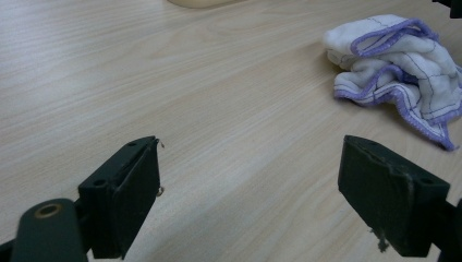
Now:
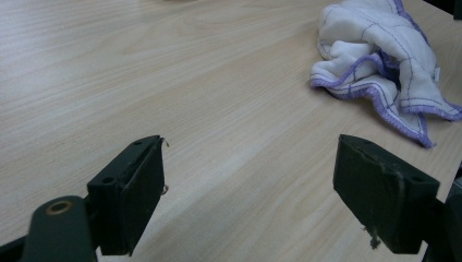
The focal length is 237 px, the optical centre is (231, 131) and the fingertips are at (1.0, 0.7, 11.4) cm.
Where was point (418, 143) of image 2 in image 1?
[441, 146]
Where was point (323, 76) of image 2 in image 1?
[346, 87]
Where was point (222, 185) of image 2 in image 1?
[247, 183]
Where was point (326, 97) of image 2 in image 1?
[347, 103]
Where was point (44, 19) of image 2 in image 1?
[79, 26]
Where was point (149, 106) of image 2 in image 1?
[176, 108]
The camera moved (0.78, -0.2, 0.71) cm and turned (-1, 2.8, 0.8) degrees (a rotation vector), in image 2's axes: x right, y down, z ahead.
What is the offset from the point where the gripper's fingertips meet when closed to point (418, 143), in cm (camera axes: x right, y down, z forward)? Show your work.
Match in image 1: (441, 146)
Lens distortion: small
Corrected for the turn = (441, 146) rotated by (1, -2.8, -0.8) degrees = (421, 139)
Disparity in y = 139 - 143 = -4 px, too small to triangulate
Depth by eye: about 19.9 cm
Right of the camera: about 15.9 cm
Down from the camera: about 1.0 cm
From the fingertips = (right, down, depth) - fingertips = (15.9, 1.0, 19.9) - (1.0, 0.7, 11.4) = (14.9, 0.3, 8.5) cm
Is that point where the fingertips would close? no
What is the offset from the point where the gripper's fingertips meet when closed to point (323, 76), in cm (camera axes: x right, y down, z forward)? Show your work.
Match in image 1: (346, 87)
Lens distortion: small
Corrected for the turn = (346, 87) rotated by (1, -2.8, -0.8) degrees = (332, 82)
Disparity in x = 332 - 323 = 9 px, too small to triangulate
Depth by eye: about 20.5 cm
Right of the camera = (x - centre x) * depth / focal length = (323 - 231) * 20.5 / 237 = 8.0 cm
Down from the camera = (y - centre y) * depth / focal length = (76 - 131) * 20.5 / 237 = -4.8 cm
From the fingertips = (right, down, depth) - fingertips = (8.0, -4.8, 20.5) - (1.0, 0.7, 11.4) = (7.0, -5.5, 9.1) cm
Is that point where the fingertips would close? no
